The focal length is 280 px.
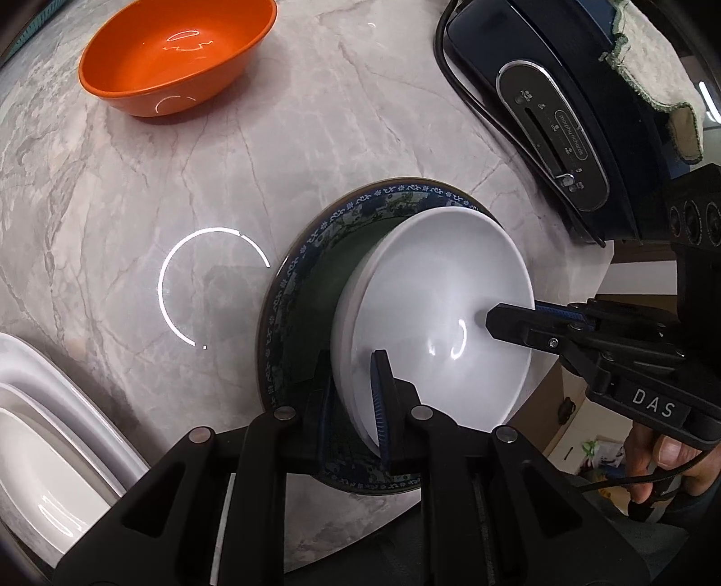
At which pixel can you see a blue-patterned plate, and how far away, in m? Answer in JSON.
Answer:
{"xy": [316, 253], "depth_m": 0.105}

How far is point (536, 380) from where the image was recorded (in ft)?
0.757

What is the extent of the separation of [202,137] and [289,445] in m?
0.156

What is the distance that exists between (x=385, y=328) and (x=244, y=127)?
13.8 cm

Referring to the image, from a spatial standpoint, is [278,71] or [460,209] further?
[278,71]

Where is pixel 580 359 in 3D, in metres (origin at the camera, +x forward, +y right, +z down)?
(0.081, 0.091, 0.027)

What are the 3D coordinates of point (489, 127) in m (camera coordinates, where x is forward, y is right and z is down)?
(0.205, 0.129, -0.155)

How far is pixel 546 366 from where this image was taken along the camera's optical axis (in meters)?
0.237

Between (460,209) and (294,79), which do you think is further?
(294,79)

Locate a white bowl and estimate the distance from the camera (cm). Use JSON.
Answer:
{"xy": [433, 311], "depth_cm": 14.5}

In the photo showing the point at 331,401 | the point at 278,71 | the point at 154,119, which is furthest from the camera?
the point at 278,71

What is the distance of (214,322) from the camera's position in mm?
130

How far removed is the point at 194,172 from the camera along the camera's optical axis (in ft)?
0.403

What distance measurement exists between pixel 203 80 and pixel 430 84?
0.184 metres

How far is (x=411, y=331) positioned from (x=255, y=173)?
0.394 ft

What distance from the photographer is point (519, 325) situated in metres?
0.117

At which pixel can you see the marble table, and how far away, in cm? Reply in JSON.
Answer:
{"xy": [225, 180], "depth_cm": 13.0}

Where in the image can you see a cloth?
[663, 77]

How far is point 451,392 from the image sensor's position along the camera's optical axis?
14.6 centimetres

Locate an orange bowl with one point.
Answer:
(176,54)

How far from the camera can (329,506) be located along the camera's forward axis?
153mm

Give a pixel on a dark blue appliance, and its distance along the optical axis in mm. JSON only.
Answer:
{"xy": [559, 117], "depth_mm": 148}

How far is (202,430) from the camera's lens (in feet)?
0.214
